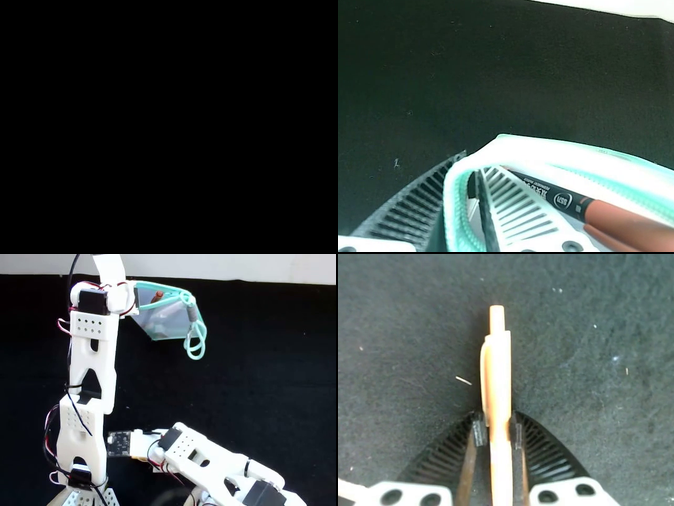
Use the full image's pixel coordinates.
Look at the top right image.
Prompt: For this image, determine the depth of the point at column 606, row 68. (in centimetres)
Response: 31.7 cm

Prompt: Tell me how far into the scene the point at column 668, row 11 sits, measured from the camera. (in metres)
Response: 0.351 m

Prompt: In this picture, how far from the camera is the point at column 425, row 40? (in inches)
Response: 11.4 in

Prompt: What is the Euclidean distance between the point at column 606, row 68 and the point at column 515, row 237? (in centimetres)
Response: 27.5 cm

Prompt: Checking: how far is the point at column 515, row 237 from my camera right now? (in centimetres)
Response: 8.3 cm

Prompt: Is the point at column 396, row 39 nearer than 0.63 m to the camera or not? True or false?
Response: true

